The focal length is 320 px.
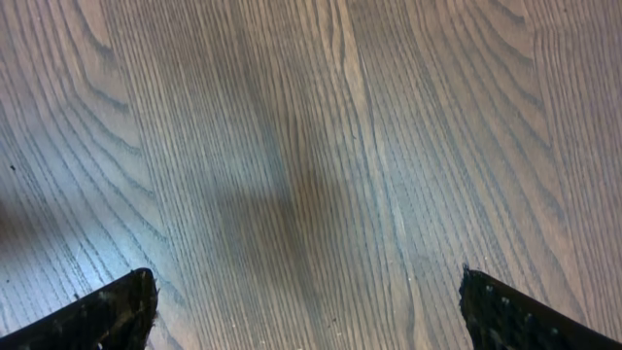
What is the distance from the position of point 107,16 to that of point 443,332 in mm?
331

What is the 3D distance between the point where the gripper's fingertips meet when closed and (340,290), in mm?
147

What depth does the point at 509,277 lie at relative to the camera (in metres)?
0.24

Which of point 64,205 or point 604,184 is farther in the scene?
point 604,184

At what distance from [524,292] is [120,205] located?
1.003 feet

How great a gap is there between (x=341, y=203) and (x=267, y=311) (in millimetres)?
95

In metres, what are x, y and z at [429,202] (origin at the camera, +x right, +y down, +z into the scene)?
(0.086, 0.020, 0.233)

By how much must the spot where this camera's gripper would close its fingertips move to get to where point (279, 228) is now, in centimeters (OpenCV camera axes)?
(-2.2, 0.4, 13.1)

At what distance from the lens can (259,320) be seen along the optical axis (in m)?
0.23

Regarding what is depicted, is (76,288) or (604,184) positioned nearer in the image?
(76,288)

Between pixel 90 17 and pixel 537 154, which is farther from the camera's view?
pixel 537 154

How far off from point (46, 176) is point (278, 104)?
16.7 centimetres

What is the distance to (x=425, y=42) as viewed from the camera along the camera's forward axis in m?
0.23

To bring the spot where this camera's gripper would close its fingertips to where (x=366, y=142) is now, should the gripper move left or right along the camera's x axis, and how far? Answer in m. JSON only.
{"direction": "right", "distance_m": 0.040}

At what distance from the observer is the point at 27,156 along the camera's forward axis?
21.4 centimetres

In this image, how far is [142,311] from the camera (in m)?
0.09

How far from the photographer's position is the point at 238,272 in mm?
226

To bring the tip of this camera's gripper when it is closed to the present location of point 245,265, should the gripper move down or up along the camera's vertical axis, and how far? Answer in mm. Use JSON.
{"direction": "down", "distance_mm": 31}

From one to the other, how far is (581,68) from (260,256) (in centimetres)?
27.7

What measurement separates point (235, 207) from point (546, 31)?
263 millimetres

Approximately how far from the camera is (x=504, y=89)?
9.14 inches

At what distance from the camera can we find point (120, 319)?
0.08 meters

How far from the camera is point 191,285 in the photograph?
0.736 ft

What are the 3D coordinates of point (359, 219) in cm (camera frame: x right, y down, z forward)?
(3.4, 3.2, 23.0)

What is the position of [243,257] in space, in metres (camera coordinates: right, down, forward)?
(-0.049, 0.058, 0.225)
